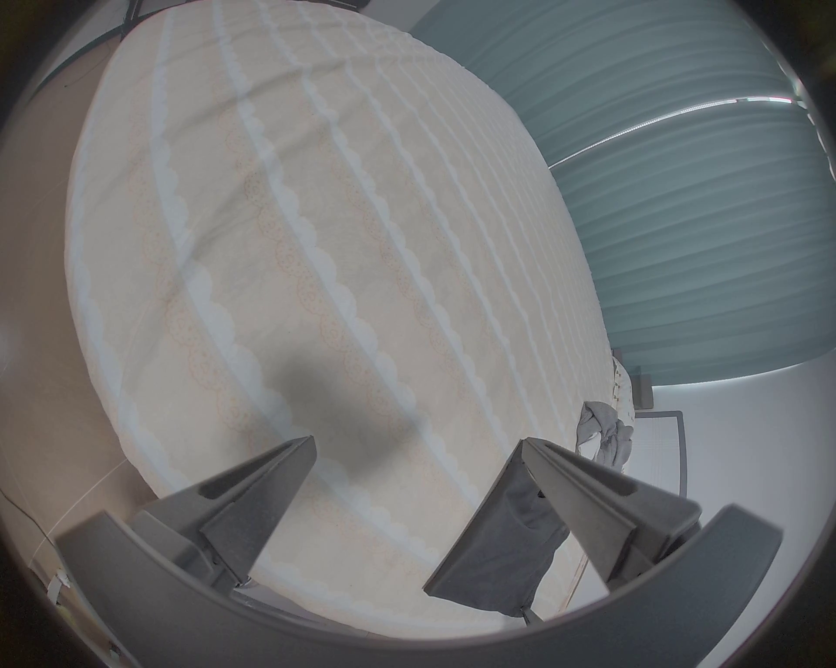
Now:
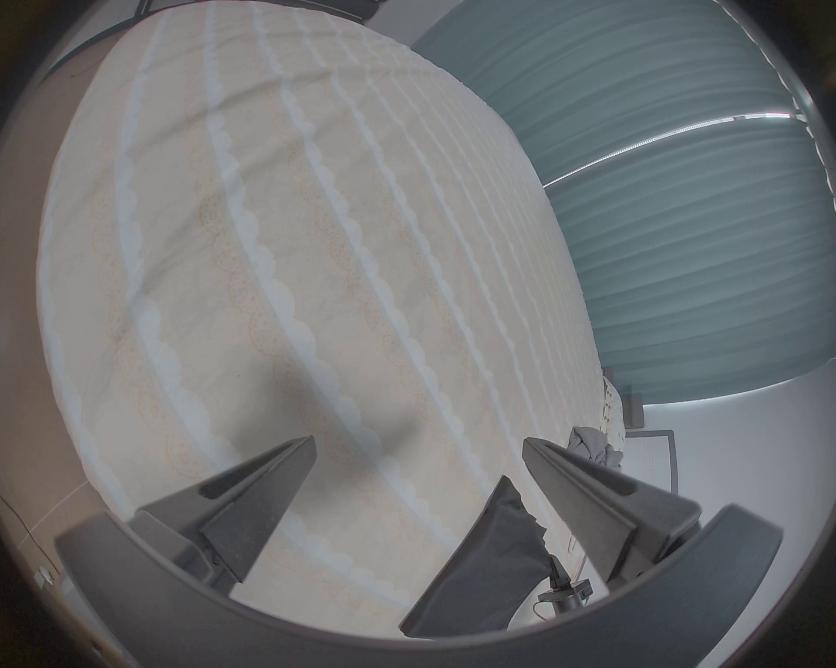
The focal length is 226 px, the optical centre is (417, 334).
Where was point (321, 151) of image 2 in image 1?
[347, 135]
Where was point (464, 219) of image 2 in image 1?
[476, 198]
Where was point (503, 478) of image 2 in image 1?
[521, 441]
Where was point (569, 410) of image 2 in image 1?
[580, 385]
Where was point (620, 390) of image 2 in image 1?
[629, 370]
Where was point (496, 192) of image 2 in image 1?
[504, 173]
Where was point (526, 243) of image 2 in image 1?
[534, 222]
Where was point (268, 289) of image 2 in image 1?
[312, 256]
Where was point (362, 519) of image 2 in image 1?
[399, 471]
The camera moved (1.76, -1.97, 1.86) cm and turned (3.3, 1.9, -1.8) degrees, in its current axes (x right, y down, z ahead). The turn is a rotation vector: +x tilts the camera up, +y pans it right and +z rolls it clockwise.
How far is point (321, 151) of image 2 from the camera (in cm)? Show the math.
Same point in image 1: (347, 135)
Lens distortion: too large to triangulate
Depth ~ 15.7 cm
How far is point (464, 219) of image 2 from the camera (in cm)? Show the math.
Same point in image 1: (476, 198)
Lens distortion: too large to triangulate
Depth ~ 28.8 cm
